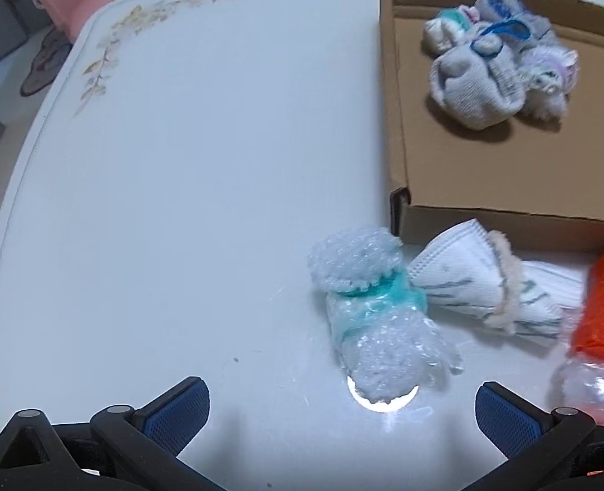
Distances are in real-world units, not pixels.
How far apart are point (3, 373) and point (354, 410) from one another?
0.236 m

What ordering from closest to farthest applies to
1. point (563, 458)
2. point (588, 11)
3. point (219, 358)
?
point (563, 458) < point (219, 358) < point (588, 11)

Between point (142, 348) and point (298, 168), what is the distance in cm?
13.8

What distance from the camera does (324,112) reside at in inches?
10.60

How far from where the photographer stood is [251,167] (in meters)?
0.257

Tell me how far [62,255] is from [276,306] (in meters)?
0.159

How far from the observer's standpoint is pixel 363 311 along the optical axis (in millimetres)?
179

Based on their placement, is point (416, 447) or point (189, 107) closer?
point (416, 447)

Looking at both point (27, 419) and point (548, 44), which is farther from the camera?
point (548, 44)

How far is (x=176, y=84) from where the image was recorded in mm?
308

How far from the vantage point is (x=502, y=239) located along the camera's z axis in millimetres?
171

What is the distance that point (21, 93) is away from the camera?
1179 mm

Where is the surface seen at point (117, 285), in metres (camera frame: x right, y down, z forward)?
(-0.113, 0.021, 0.236)

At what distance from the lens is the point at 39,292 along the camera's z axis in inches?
9.61

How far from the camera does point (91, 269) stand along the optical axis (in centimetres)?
24.4

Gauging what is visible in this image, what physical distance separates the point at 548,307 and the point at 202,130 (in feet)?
0.788

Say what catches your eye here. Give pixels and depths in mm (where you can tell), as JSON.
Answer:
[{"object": "teal band", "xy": [393, 291]}, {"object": "white mask roll", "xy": [481, 285], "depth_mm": 171}]

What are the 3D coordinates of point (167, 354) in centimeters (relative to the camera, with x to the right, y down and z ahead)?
(-7.4, 5.7, 21.2)
